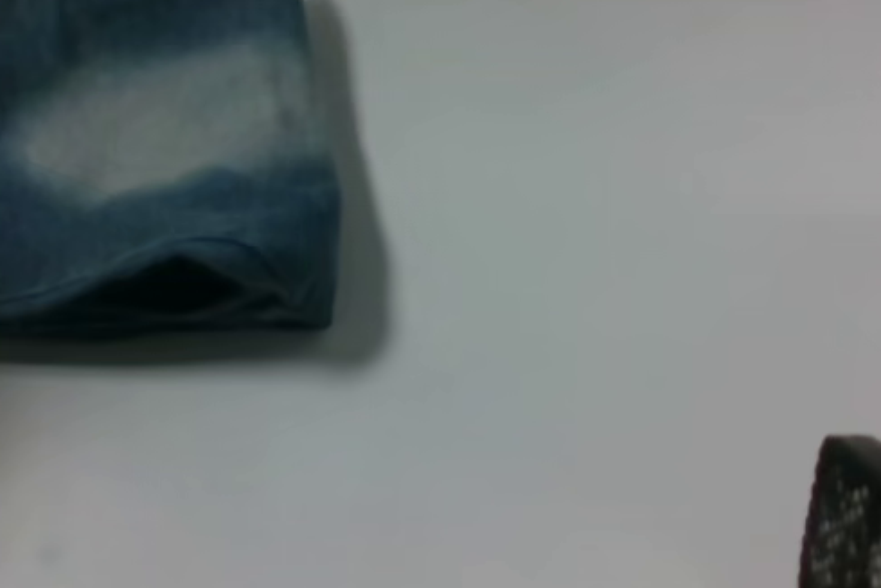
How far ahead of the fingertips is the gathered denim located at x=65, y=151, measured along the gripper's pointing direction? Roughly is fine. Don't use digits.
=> Fifteen inches
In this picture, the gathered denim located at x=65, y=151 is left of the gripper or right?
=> Left
